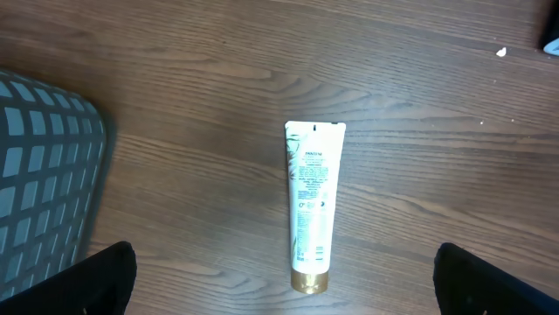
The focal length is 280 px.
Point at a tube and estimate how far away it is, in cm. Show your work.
Location: (313, 138)
Edge pixels: (309, 293), (315, 123)
Apparent span = sqrt((315 - 309)^2 + (293 - 123)^2) = 170 px
Real span ≈ 21.6 cm
Depth = focal length * real span / apparent span = 280 * 21.6 / 170 = 35.6 cm
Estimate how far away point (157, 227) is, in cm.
40.6
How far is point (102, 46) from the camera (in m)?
0.386
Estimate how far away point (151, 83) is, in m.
0.386
